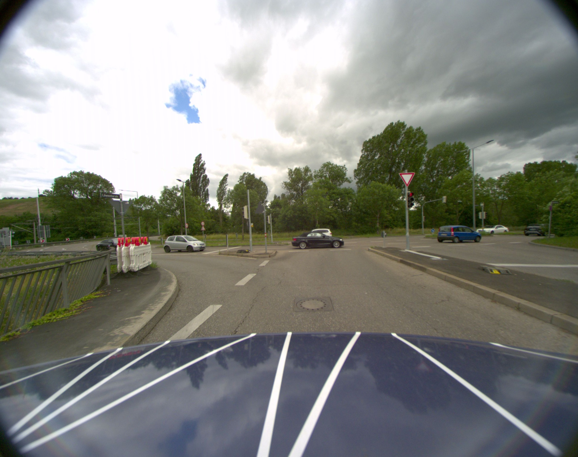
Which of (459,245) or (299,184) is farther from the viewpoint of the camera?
(299,184)

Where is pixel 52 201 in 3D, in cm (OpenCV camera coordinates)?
(-7777, -943, 6645)

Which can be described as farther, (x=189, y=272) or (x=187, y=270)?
(x=187, y=270)

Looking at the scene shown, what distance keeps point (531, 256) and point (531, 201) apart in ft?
177

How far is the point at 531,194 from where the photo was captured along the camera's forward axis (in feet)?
129

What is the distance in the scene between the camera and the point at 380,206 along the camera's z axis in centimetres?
3957

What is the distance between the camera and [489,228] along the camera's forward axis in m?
30.8

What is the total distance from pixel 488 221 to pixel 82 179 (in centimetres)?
12906

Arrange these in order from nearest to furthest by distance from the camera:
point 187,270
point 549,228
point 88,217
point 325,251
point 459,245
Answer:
1. point 187,270
2. point 325,251
3. point 459,245
4. point 549,228
5. point 88,217

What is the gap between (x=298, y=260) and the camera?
10.1 metres

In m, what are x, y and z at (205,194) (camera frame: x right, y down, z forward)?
(-30.86, -13.21, 73.52)

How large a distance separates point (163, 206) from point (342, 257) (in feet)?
108

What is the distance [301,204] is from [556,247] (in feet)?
105

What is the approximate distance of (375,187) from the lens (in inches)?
1424

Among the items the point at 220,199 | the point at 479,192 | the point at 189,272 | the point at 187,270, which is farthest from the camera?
the point at 220,199

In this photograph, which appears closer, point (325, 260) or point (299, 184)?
point (325, 260)

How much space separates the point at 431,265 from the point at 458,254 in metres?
5.40

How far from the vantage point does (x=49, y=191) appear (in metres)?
67.5

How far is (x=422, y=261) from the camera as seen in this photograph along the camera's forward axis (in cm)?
784

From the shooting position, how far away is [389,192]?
32819 millimetres

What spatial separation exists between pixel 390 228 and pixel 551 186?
3237 centimetres

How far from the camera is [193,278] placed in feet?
24.9

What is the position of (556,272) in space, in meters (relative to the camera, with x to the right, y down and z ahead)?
(8.53, 1.33, 6.51)
